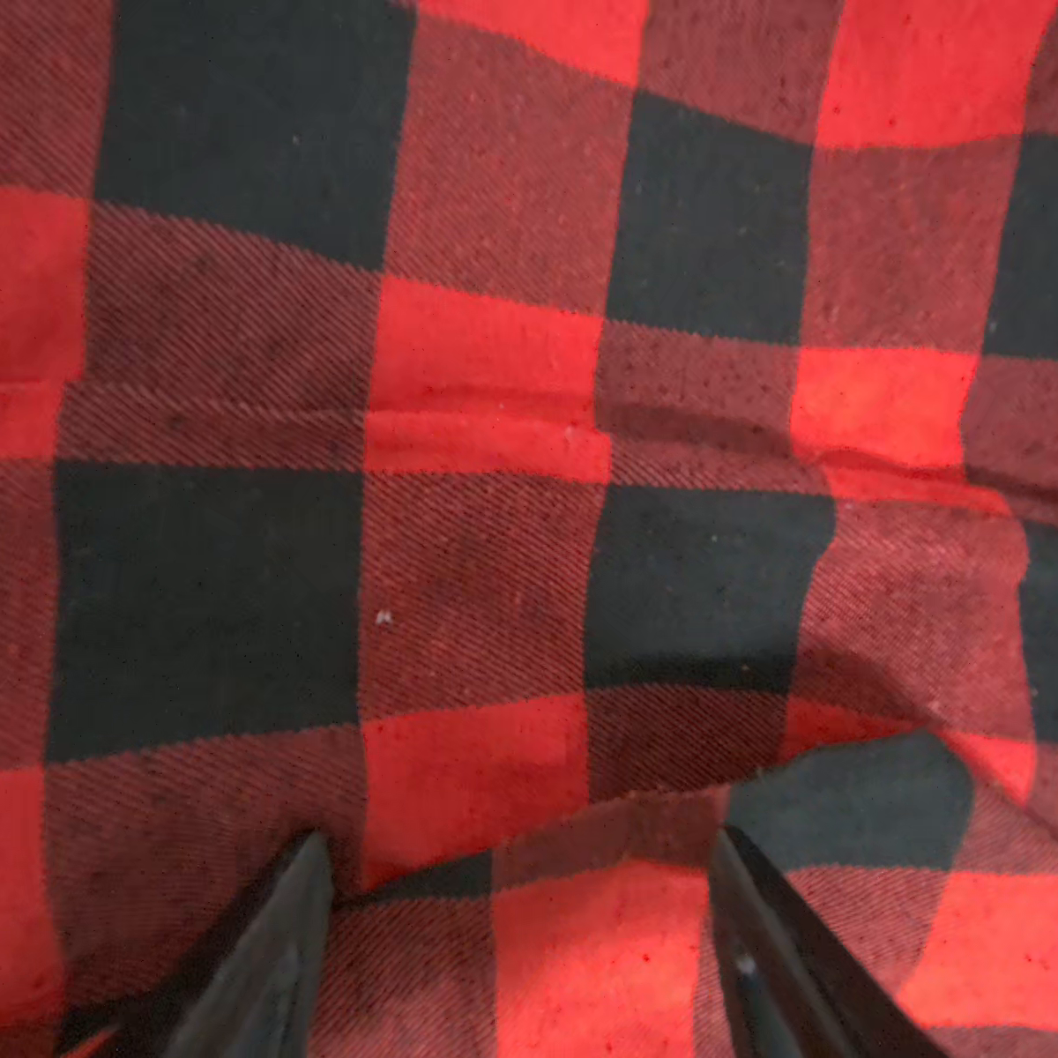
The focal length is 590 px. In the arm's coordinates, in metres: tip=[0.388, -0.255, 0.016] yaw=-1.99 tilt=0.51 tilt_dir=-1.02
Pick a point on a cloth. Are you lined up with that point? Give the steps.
Cloth: at (498, 460)
Going straight down, the gripper lands at: (510, 869)
Gap right in the image ≈ -0.001 m
Gap up in the image ≈ 0.060 m
Image right, in the arm's axes = (cos(yaw), sin(yaw)) = (cos(-1.99), sin(-1.99)) = (-0.407, -0.913)
Image up, in the arm's axes = (-sin(yaw), cos(yaw)) = (0.913, -0.407)
Move = gap right · image right + gap up · image up = -0.001 · (-0.407, -0.913) + 0.060 · (0.913, -0.407) = (0.055, -0.024) m
New position = tip + move = (0.388, -0.255) + (0.055, -0.024) = (0.443, -0.279) m
Length of the move = √(0.055² + (-0.024)²) = 0.060 m
Lined up (within 0.02 m)? 0.060 ≥ 0.02, so no
